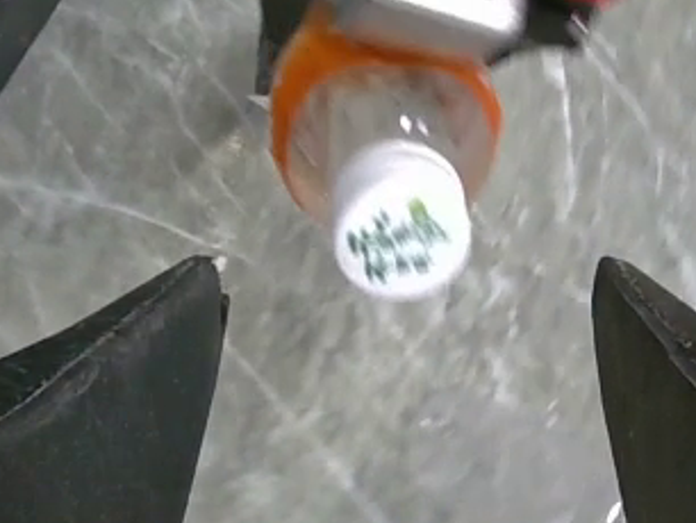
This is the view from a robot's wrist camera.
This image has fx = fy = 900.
A grasp on the white cap at (401, 203) requires a jaw opening of about 0.028m.
